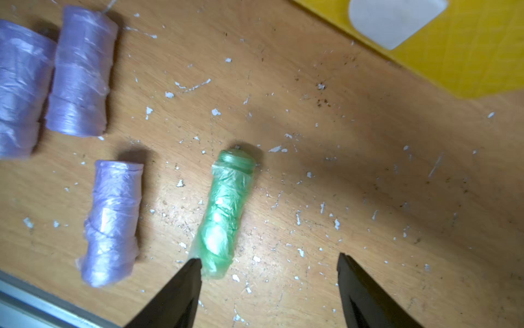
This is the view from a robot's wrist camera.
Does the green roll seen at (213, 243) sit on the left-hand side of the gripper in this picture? yes
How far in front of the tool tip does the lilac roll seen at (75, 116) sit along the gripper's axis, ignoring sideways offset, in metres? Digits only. 0.093
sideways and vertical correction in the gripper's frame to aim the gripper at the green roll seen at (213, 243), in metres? left 0.048; down 0.046
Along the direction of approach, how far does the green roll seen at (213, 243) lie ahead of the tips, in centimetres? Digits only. 5.5
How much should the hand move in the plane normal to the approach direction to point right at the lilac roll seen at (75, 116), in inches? left 6.5; up 2.0
